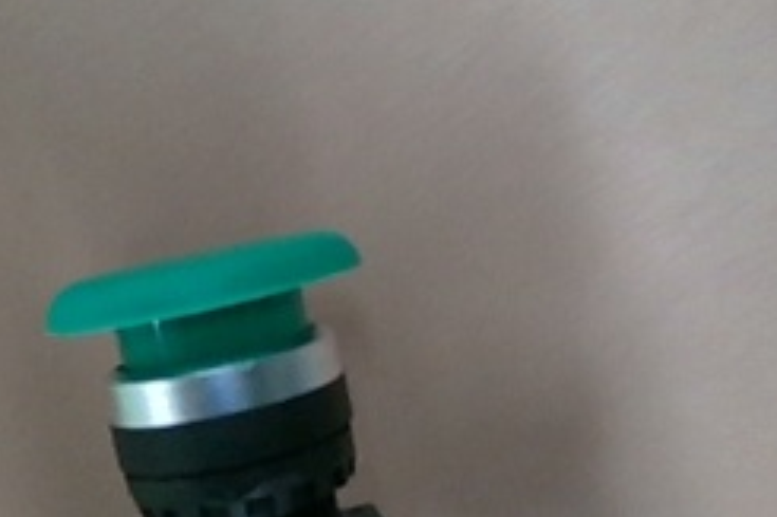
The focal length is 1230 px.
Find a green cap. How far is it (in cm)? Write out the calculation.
Position in the image: (207, 309)
Edge pixels: (195, 254), (219, 363)
Span in the image = √((219 − 195)² + (363 − 254)²) = 112 px
Physical span ≈ 1.3 cm
Distance = focal length × physical span ÷ span in the image = 1230 × 1.3 ÷ 112 = 14.3 cm
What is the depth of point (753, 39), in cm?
21.8
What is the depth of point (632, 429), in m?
0.228
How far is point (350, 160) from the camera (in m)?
0.223
